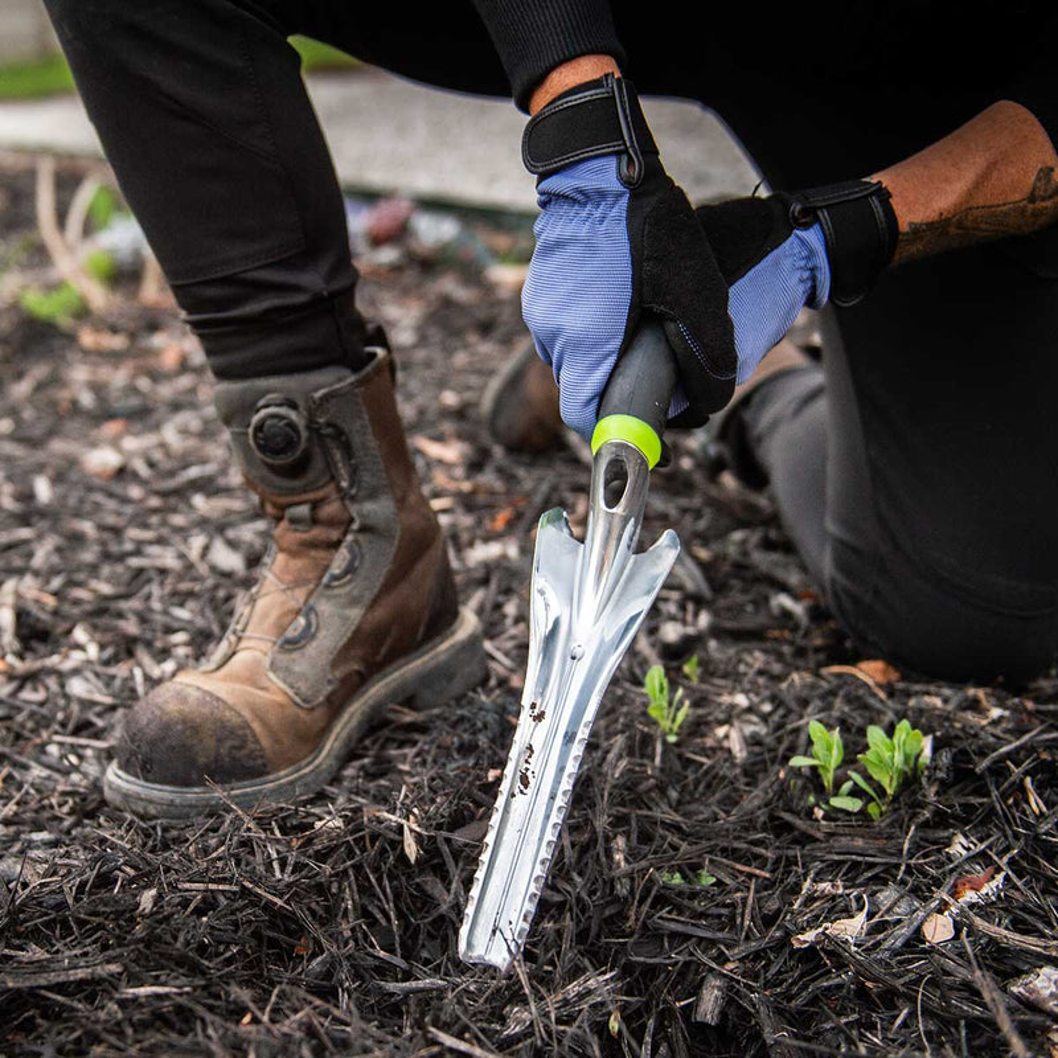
Edge to edge, how wide is the brown leather work boot @ x=307, y=606? I need it in inches. -> Maybe 5.1 in.
Jaw opening for the black dial on boot @ x=278, y=431? I need it in inches. -> Best guess: 1.4 in.
Camera distance of the metal garden weeder tool? I need it in inches. -> The metal garden weeder tool sits about 29.0 in away.
